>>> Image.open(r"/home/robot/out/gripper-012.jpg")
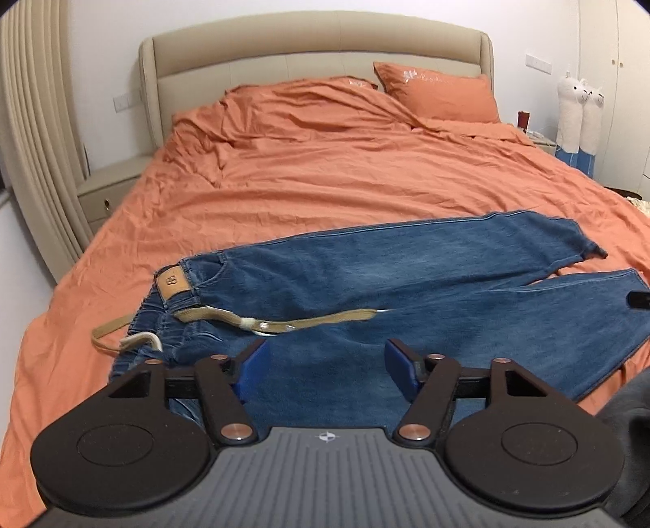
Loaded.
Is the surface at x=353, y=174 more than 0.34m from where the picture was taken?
Yes.
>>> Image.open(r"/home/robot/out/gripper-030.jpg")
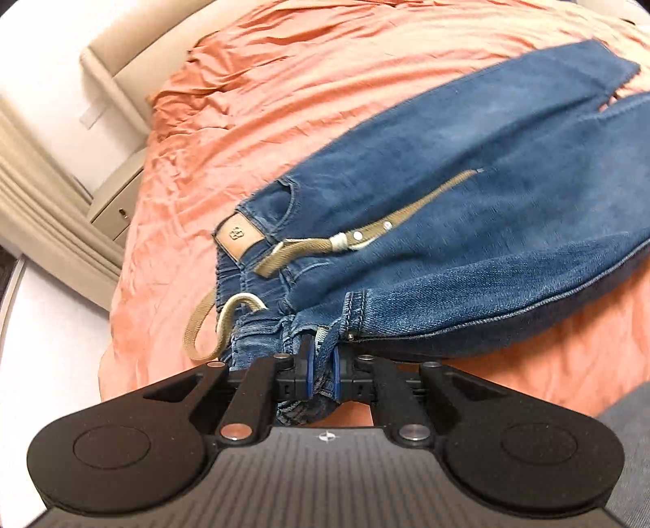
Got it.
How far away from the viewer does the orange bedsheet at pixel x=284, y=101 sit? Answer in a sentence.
The orange bedsheet at pixel x=284, y=101 is at a depth of 0.510m.
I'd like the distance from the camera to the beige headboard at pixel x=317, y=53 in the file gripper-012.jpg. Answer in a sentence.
Seen from the camera, the beige headboard at pixel x=317, y=53 in the file gripper-012.jpg lies at a depth of 1.167m.
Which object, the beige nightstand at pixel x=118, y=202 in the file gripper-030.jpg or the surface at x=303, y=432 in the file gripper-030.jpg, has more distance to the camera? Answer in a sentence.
Between the beige nightstand at pixel x=118, y=202 in the file gripper-030.jpg and the surface at x=303, y=432 in the file gripper-030.jpg, the more distant from the lens is the beige nightstand at pixel x=118, y=202 in the file gripper-030.jpg.
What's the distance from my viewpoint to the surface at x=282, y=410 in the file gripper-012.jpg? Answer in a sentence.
The scene depth at the surface at x=282, y=410 in the file gripper-012.jpg is 0.249m.
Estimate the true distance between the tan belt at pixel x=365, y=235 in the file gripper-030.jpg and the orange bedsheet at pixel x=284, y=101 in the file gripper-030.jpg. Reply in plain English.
Straight-line distance, the tan belt at pixel x=365, y=235 in the file gripper-030.jpg to the orange bedsheet at pixel x=284, y=101 in the file gripper-030.jpg: 0.393m.
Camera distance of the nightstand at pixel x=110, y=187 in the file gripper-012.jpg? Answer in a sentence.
In camera coordinates, the nightstand at pixel x=110, y=187 in the file gripper-012.jpg has a depth of 1.070m.
